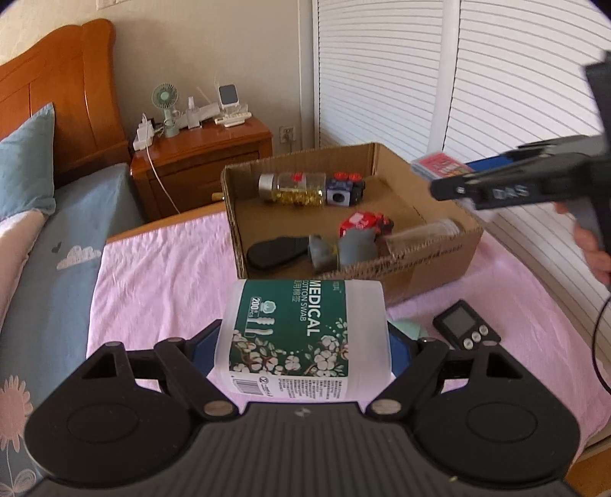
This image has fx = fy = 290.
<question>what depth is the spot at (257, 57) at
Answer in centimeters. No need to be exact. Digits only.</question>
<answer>99</answer>
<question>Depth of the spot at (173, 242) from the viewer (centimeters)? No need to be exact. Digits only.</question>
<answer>37</answer>
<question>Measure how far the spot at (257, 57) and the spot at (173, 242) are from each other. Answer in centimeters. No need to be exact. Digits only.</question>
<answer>103</answer>
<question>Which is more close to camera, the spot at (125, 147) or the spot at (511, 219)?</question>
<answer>spot at (511, 219)</answer>
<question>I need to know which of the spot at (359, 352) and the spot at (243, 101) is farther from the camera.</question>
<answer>spot at (243, 101)</answer>
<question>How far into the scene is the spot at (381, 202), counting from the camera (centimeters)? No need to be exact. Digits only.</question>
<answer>40</answer>
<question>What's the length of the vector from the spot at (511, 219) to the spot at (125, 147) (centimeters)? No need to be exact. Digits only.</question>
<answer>115</answer>
